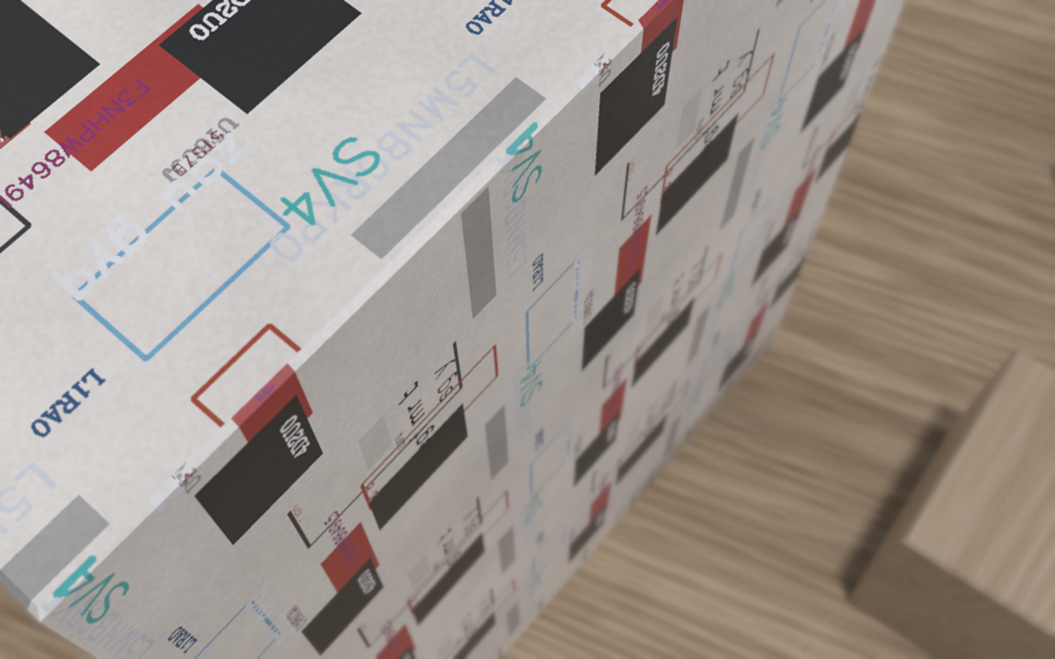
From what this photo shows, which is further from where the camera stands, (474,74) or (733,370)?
(733,370)

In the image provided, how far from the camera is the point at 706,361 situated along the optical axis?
0.291 m

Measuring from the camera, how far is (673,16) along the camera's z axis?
0.141 meters

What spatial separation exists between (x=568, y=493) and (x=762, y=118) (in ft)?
0.303

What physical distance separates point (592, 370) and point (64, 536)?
11.1 cm

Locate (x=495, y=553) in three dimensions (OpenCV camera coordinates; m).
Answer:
(-0.006, 0.041, 0.240)

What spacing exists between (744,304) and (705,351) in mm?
14

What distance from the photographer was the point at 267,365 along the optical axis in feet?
0.394

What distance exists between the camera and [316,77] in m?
0.133

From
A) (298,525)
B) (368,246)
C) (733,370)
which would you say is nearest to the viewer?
(368,246)

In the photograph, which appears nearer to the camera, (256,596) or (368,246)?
(368,246)

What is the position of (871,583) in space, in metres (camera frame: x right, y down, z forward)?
(0.080, 0.059, 0.305)

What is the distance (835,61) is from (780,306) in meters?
0.120

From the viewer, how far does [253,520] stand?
13.5 cm

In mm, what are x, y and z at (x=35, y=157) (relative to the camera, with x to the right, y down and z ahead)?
(-49, -17, 130)

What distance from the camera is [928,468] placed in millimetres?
332

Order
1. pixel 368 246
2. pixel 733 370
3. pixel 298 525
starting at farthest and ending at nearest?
1. pixel 733 370
2. pixel 298 525
3. pixel 368 246

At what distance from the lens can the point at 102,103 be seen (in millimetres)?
132

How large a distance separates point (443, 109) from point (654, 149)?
0.136 feet

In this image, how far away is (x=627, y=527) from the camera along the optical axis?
0.334 metres

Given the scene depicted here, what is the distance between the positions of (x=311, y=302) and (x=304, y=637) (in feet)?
0.229

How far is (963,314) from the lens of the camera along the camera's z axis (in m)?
0.358
